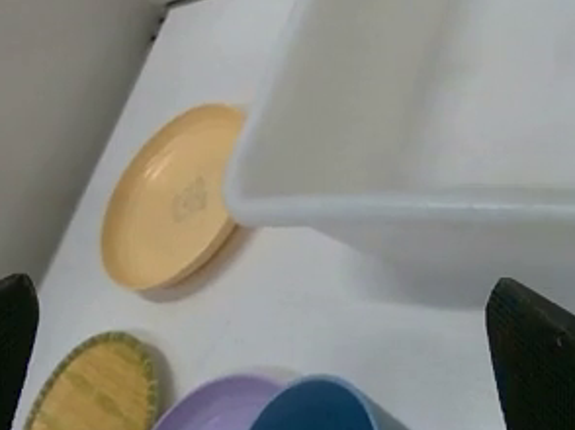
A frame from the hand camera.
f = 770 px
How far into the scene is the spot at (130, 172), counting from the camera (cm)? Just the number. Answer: 80.3
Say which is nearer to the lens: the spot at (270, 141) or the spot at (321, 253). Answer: spot at (270, 141)
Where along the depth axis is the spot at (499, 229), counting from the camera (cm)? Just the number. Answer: 36.1
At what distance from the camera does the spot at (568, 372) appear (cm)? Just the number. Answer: 10.6
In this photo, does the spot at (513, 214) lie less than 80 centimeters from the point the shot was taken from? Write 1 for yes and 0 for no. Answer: 1
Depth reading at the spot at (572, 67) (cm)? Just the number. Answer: 52.3
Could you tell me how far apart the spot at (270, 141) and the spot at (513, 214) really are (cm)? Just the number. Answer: 20.5
